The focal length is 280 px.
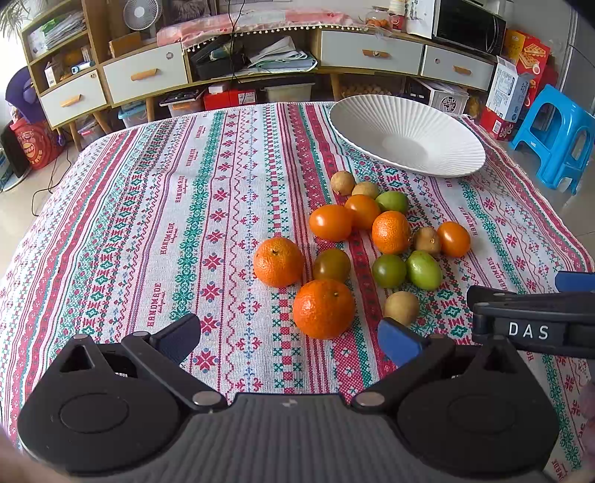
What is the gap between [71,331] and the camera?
188 millimetres

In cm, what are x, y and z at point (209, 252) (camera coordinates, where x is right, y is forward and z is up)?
(-7.0, 23.7, 0.2)

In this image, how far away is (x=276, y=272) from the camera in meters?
0.20

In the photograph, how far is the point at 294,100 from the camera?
1134mm

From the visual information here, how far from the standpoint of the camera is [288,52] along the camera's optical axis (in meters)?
0.93

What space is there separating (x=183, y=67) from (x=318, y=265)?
3.652ft

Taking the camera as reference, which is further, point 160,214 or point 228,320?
point 160,214

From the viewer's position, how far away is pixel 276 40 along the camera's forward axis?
937 millimetres

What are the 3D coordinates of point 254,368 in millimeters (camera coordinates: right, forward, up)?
(-24, 174, -76)

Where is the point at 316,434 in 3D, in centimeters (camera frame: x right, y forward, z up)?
(0.6, 4.8, -3.7)

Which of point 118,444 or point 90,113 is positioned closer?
point 118,444

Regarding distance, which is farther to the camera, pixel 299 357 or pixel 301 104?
pixel 301 104

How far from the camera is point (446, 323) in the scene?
191mm

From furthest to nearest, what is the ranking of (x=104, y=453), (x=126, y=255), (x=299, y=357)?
(x=126, y=255)
(x=299, y=357)
(x=104, y=453)

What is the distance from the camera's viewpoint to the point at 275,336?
18.8 centimetres

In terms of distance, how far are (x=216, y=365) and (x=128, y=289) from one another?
111 mm

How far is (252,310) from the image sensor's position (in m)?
0.20

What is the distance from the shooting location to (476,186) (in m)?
0.28

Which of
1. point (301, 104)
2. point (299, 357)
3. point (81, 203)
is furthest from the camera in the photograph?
point (301, 104)

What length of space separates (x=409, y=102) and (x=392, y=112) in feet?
0.14

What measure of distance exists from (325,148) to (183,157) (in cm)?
18.6

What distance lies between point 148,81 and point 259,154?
0.99 meters

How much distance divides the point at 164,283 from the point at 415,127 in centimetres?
38.6
